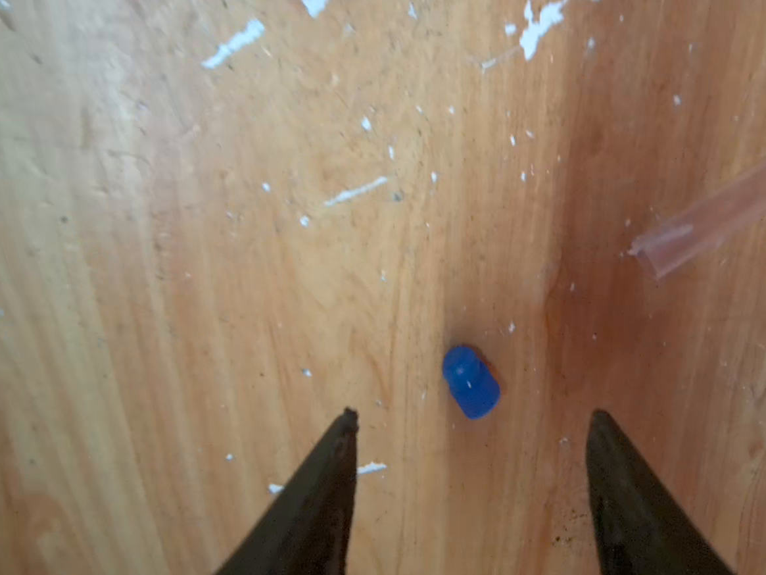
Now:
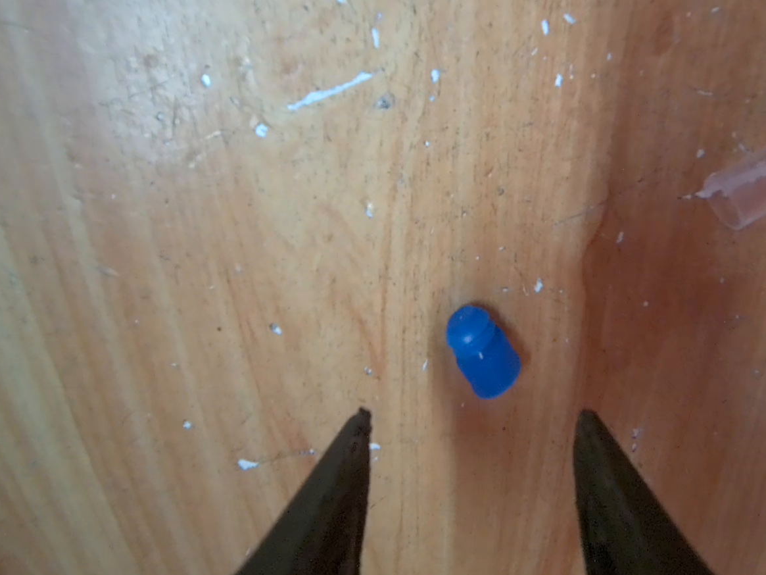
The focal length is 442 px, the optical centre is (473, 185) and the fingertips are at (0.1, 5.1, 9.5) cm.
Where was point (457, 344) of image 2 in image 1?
[451, 377]
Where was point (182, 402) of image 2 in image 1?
[226, 438]
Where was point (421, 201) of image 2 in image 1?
[423, 267]
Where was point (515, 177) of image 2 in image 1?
[493, 247]
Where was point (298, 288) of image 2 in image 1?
[326, 339]
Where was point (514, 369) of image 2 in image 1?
[495, 394]
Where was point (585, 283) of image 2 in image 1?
[547, 324]
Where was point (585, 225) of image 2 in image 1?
[546, 280]
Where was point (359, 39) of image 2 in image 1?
[380, 154]
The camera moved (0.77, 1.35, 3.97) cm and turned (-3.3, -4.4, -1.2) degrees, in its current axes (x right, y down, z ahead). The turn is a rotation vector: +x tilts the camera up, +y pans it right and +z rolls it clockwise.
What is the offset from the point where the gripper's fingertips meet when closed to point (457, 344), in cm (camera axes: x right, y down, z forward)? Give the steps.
In image 1: (451, 377)
Lens distortion: small
Corrected for the turn = (451, 377) rotated by (3.3, 4.4, 1.2) degrees = (481, 347)
Parallax in x = 481 − 457 = 24 px
Pixels from centre = 481 − 473 = 8 px
Depth = (focal length × move right − pixels from centre × move ahead) / parallax = (442 × 0.77 − 8 × 3.97) / 24 = (340.34 − 31.76) / 24 = 308.58 / 24 = 12.9 cm
Right of the camera ≈ -0.5 cm
Down from the camera ≈ 4.3 cm
Offset = (right, down, depth) − fingertips = (-0.5, 4.3, 12.9) − (0.1, 5.1, 9.5) = (-0.6, -0.8, 3.4) cm
Would the fingertips close on that exact spot? no
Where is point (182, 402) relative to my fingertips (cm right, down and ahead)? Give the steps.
In image 1: (226, 438)
Lens distortion: small
Corrected for the turn = (226, 438) rotated by (3.3, 4.4, 1.2) degrees = (271, 392)
Parallax in x = 271 − 182 = 89 px
Pixels from centre = 271 − 473 = -202 px
Depth = (focal length × move right − pixels from centre × move ahead) / parallax = (442 × 0.77 − (-202) × 3.97) / 89 = (340.34 − (-801.94)) / 89 = 1142.28 / 89 = 12.8 cm
Right of the camera ≈ -8.4 cm
Down from the camera ≈ 5.9 cm
Offset = (right, down, depth) − fingertips = (-8.4, 5.9, 12.8) − (0.1, 5.1, 9.5) = (-8.5, 0.8, 3.3) cm
Would the fingertips close on that exact spot? no
